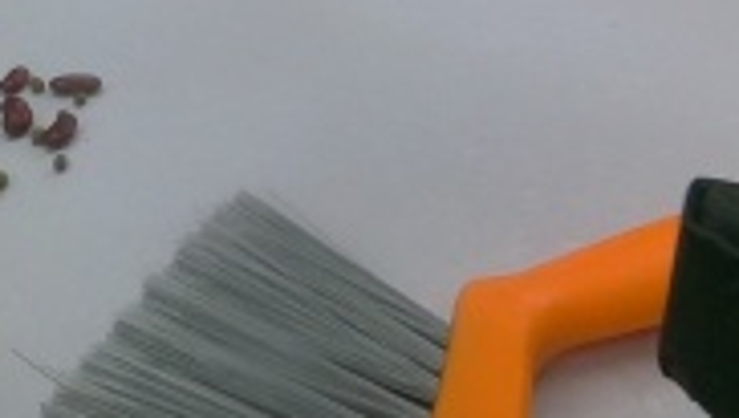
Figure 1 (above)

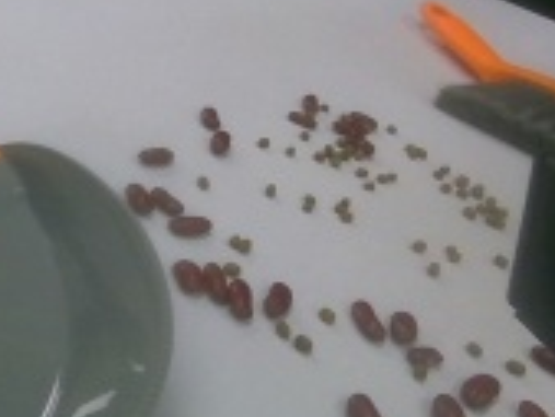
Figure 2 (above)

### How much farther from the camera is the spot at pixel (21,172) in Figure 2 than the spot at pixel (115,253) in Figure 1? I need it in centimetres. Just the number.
3.9

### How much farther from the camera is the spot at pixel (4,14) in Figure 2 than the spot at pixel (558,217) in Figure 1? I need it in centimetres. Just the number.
11.4

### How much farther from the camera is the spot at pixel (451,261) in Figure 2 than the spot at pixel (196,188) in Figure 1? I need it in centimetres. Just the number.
7.2

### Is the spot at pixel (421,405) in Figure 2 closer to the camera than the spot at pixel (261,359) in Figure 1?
no

